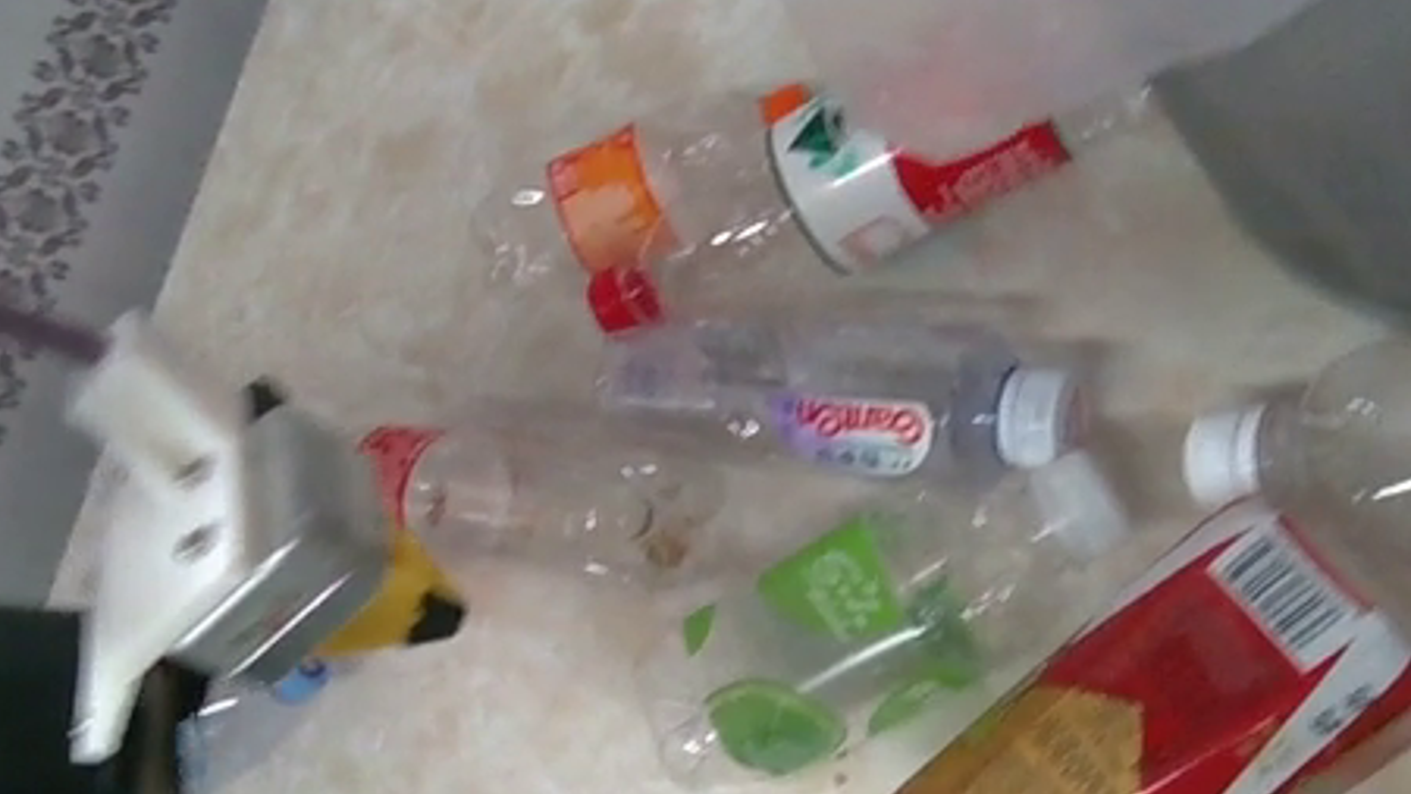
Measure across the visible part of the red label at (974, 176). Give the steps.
Physical size: about 5.7 cm
Opposite edges: (904, 192), (1066, 156)
Size in the image = sqrt((1066 - 904)^2 + (192 - 156)^2) = 166 px
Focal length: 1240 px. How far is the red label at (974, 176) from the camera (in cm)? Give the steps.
Distance = focal length * physical size / size in the image = 1240 * 5.7 / 166 = 42.6 cm
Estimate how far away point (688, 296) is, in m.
0.512
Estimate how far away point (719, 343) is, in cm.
46.0
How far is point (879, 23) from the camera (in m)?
0.228
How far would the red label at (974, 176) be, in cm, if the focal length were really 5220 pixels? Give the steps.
Distance = focal length * physical size / size in the image = 5220 * 5.7 / 166 = 179.2 cm
